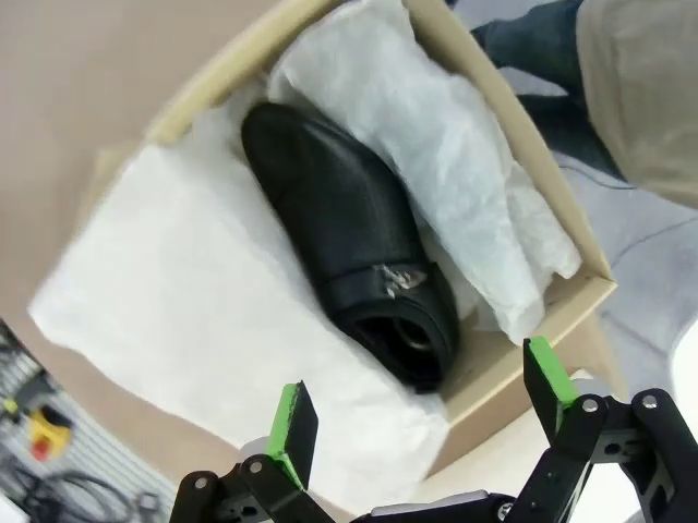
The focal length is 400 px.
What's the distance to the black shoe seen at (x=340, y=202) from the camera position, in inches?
The depth is 11.4 in.
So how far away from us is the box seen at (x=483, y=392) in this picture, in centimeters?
Estimated at 31.6 cm.
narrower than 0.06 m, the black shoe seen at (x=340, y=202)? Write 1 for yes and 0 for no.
0
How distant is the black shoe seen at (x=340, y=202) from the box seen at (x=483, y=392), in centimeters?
It comes to 19.9 cm.
